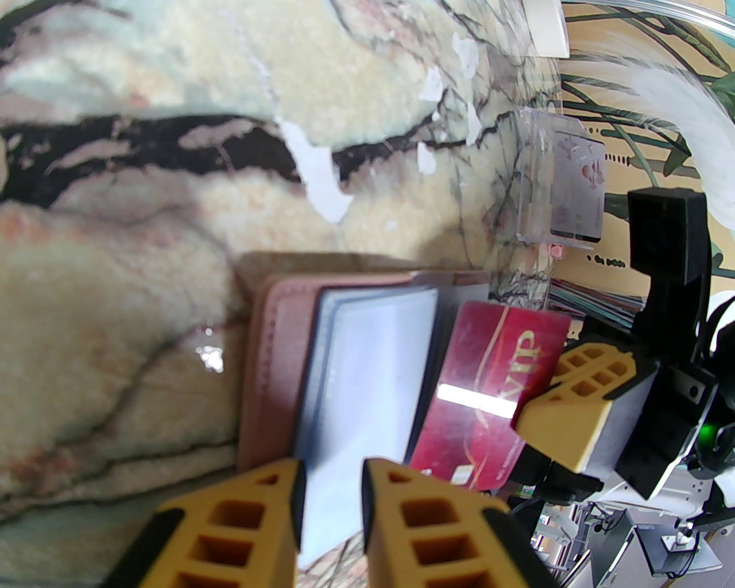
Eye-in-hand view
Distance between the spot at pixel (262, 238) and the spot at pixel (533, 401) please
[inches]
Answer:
4.8
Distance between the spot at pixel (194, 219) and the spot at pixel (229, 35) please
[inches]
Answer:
1.5
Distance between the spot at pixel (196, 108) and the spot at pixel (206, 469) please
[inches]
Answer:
3.0
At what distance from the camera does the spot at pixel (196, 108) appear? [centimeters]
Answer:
6.0
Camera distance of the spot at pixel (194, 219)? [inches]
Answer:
2.6
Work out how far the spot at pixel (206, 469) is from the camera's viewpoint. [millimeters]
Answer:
75
